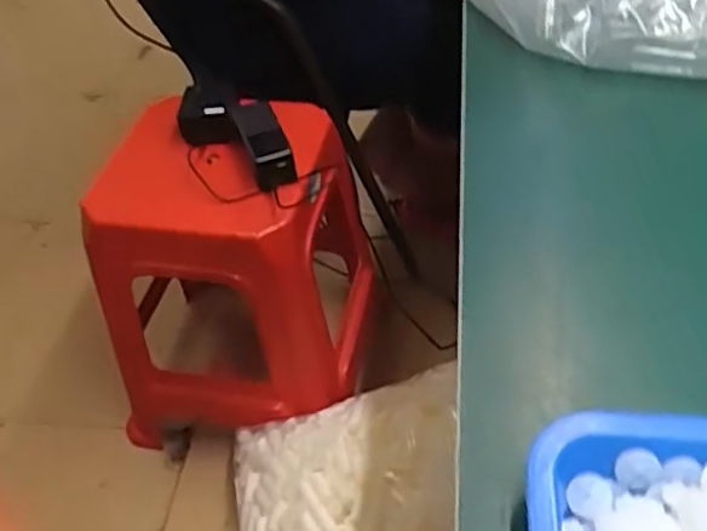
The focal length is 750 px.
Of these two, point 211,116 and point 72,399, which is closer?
point 211,116

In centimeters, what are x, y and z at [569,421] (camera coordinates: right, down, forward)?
(10.6, 7.6, 36.7)

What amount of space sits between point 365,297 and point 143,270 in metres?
0.433

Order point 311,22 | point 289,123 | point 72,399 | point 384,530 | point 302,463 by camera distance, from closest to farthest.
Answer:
point 384,530 < point 302,463 < point 289,123 < point 311,22 < point 72,399

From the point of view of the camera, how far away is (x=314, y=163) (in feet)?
3.691

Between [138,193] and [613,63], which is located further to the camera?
[138,193]

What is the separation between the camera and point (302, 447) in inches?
40.04

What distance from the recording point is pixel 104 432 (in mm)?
1304

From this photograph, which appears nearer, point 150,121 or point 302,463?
point 302,463

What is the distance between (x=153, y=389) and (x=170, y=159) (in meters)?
0.353

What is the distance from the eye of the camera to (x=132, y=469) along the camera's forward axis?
4.220 feet

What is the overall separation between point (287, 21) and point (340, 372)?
57.5cm

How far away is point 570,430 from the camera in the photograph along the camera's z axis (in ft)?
1.201

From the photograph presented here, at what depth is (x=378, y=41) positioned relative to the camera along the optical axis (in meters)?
1.297

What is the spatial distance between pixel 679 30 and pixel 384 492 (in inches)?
24.17

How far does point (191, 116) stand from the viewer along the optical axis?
106.6cm

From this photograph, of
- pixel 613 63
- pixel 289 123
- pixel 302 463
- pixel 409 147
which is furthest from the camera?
pixel 409 147

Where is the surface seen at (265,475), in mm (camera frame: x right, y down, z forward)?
(-120, 286, 1019)

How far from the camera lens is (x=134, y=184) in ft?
3.304

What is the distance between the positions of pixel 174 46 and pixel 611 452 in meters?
1.126

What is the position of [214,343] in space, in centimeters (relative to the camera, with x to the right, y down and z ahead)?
(-28.8, 16.2, 155.4)

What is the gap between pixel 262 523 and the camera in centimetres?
97.2

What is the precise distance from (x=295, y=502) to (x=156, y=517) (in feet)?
1.401
